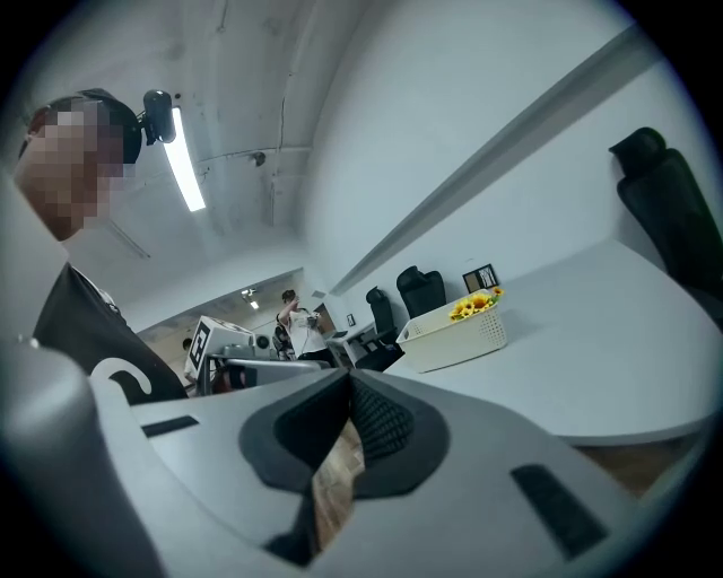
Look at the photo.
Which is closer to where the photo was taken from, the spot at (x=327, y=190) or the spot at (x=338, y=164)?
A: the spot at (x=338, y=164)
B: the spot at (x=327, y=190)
A: the spot at (x=338, y=164)
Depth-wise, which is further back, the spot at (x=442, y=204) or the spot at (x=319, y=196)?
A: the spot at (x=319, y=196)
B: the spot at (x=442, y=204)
A: the spot at (x=319, y=196)
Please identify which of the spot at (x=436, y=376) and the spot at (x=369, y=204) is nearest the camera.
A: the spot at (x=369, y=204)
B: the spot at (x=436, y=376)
B: the spot at (x=436, y=376)
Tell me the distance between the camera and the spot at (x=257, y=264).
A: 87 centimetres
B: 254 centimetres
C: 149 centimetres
B: 254 centimetres
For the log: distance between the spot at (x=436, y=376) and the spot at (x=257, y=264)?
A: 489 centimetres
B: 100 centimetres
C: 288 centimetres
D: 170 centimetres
C: 288 centimetres
